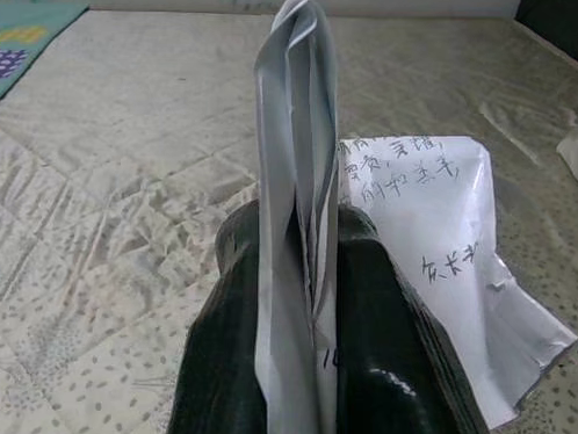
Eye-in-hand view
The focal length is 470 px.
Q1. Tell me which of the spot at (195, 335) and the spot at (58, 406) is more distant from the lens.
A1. the spot at (58, 406)

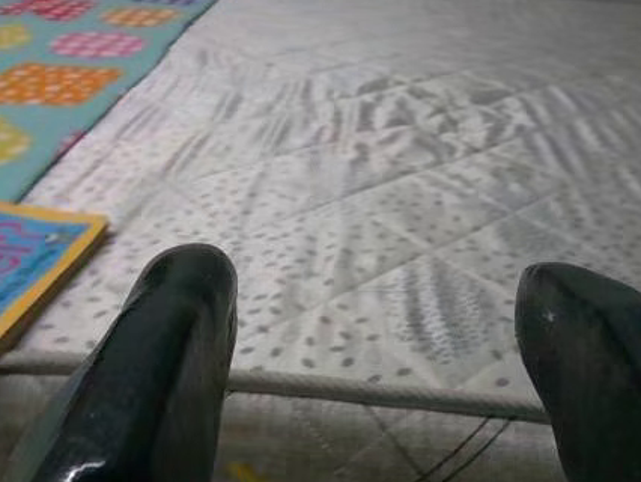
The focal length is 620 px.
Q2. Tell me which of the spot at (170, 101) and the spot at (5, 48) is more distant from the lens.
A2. the spot at (5, 48)

